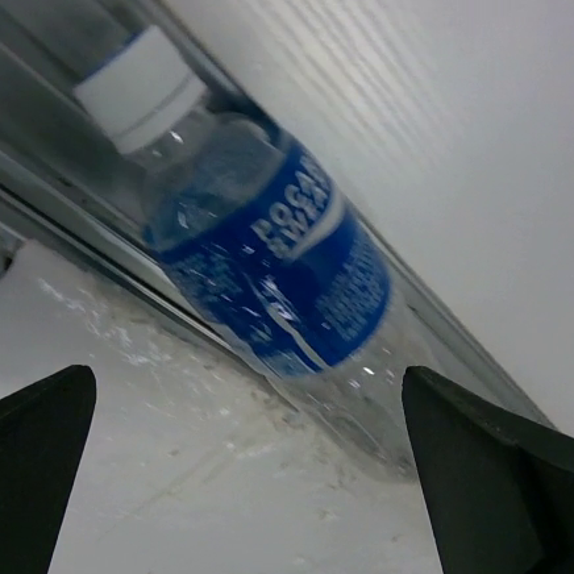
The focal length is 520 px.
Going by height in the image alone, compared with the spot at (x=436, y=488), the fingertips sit higher.
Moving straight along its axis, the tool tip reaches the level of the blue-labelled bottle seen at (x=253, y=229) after 2.5 cm.
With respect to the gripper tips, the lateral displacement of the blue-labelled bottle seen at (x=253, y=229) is 0.2 cm right.
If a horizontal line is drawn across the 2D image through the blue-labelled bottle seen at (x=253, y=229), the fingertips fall below it.
